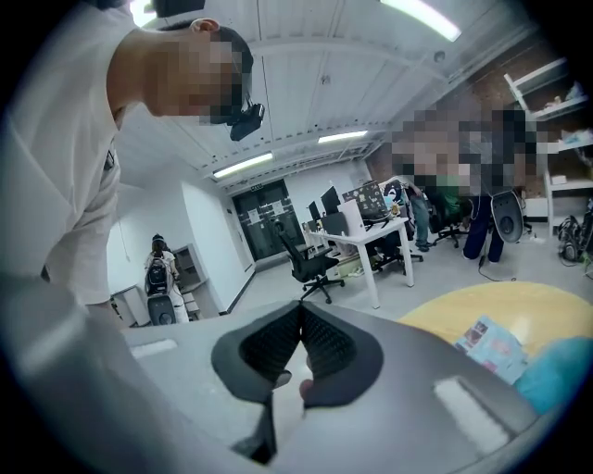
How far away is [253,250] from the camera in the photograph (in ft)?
14.376

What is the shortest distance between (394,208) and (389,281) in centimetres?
91.6

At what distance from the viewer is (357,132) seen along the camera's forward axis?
2.532 m

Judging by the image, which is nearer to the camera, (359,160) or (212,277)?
(212,277)

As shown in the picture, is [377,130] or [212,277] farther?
[377,130]

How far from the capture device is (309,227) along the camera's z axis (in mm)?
3052

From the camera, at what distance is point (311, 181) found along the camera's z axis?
14.345 ft

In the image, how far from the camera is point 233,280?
2678 millimetres

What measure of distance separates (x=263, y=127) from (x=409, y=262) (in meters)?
2.966

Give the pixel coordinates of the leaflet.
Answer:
(491,344)

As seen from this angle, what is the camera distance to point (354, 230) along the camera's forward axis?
1229 millimetres

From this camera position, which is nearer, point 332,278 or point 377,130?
point 332,278

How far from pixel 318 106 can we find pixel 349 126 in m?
1.233

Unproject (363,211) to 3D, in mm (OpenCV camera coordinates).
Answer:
(606, -198, 1259)

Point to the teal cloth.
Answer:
(560,370)

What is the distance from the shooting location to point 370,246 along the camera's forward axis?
1.702 metres

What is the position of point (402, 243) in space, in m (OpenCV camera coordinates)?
(1.028, 0.109, 1.219)

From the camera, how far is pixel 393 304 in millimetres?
1144

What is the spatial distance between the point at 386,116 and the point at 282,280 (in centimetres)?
467.7
